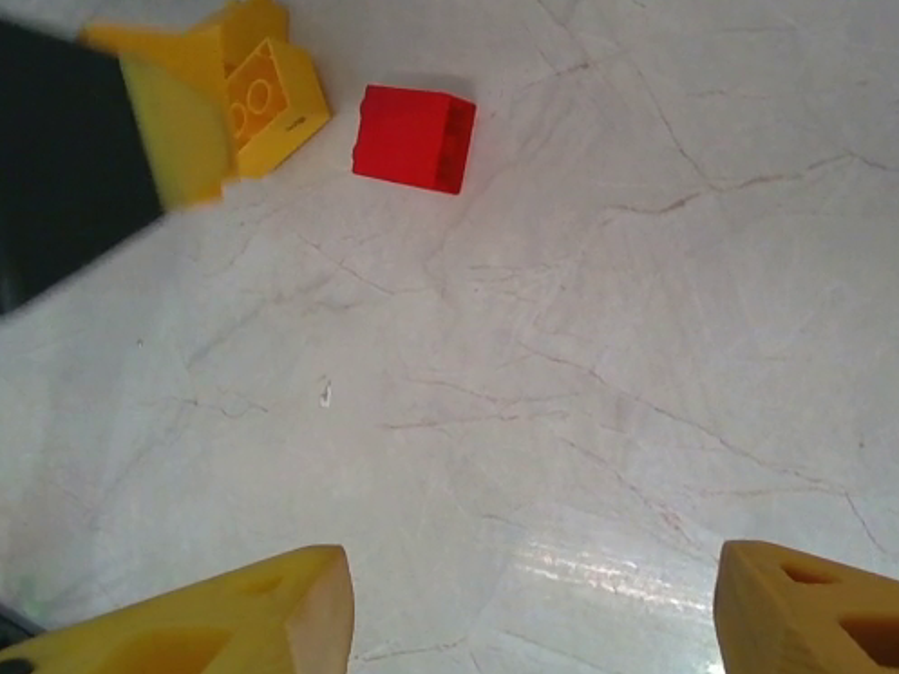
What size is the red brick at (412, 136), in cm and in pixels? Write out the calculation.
Actual size: about 3.1 cm
Edges: (404, 184), (421, 92)
Size in pixels = sqrt((421 - 404)^2 + (184 - 92)^2) = 94 px
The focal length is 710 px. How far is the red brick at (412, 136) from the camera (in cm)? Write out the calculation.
Depth = focal length * actual size / size in pixels = 710 * 3.1 / 94 = 23.4 cm
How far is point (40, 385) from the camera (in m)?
0.416
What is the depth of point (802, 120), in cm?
18.5
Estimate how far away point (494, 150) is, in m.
0.237
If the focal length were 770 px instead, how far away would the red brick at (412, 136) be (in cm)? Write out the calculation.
Depth = focal length * actual size / size in pixels = 770 * 3.1 / 94 = 25.4 cm
